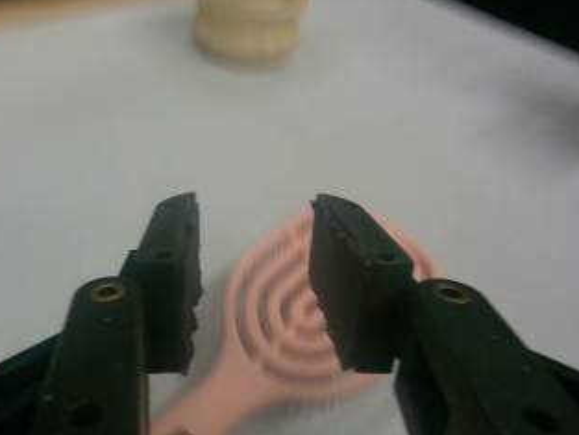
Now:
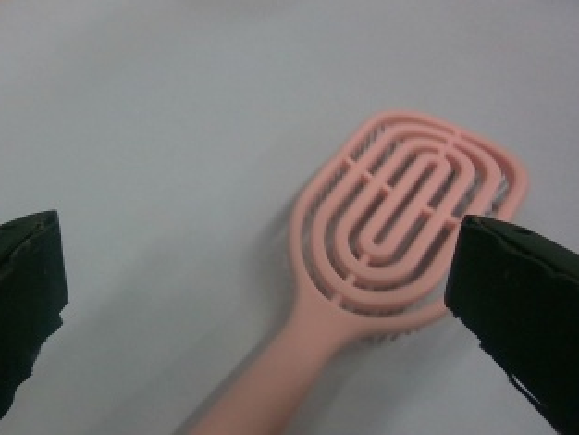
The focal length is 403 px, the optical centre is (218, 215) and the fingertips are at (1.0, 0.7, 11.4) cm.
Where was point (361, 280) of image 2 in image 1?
[286, 347]
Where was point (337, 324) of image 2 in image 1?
[256, 384]
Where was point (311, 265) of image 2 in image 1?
[242, 326]
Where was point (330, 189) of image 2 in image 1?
[267, 260]
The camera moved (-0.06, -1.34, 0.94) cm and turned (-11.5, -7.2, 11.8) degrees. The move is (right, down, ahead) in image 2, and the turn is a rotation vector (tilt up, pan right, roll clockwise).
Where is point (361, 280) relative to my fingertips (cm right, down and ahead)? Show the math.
In image 1: (286, 347)
Lens distortion: small
With the camera's turn undone = (286, 347) rotated by (11.5, 7.2, -11.8) degrees = (353, 244)
Parallax in y = 244 - 280 = -36 px
Pixels from centre = 244 - 215 = 29 px
Depth = (focal length * move down - pixels from centre * move ahead) / parallax = (403 * (-1.34) - 29 * 0.94) / (-36) = (-540.02 - 27.26) / (-36) = -567.28 / (-36) = 15.8 cm
Right of the camera = (x - centre x) * depth / focal length = (361 - 218) * 15.8 / 403 = 5.6 cm
Down from the camera = (y - centre y) * depth / focal length = (280 - 215) * 15.8 / 403 = 2.5 cm
From the fingertips = (right, down, depth) - fingertips = (5.6, 2.5, 15.8) - (1.0, 0.7, 11.4) = (4.6, 1.8, 4.4) cm
Between the fingers? no
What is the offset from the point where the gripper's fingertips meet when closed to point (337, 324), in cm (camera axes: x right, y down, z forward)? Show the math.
In image 1: (256, 384)
Lens distortion: small
With the camera's turn undone = (256, 384) rotated by (11.5, 7.2, -11.8) degrees = (329, 283)
Parallax in y = 283 - 324 = -41 px
Pixels from centre = 283 - 215 = 68 px
Depth = (focal length * move down - pixels from centre * move ahead) / parallax = (403 * (-1.34) - 68 * 0.94) / (-41) = (-540.02 - 63.92) / (-41) = -603.94 / (-41) = 14.7 cm
Right of the camera = (x - centre x) * depth / focal length = (337 - 218) * 14.7 / 403 = 4.3 cm
Down from the camera = (y - centre y) * depth / focal length = (324 - 215) * 14.7 / 403 = 4.0 cm
From the fingertips = (right, down, depth) - fingertips = (4.3, 4.0, 14.7) - (1.0, 0.7, 11.4) = (3.3, 3.3, 3.3) cm
Between the fingers? no
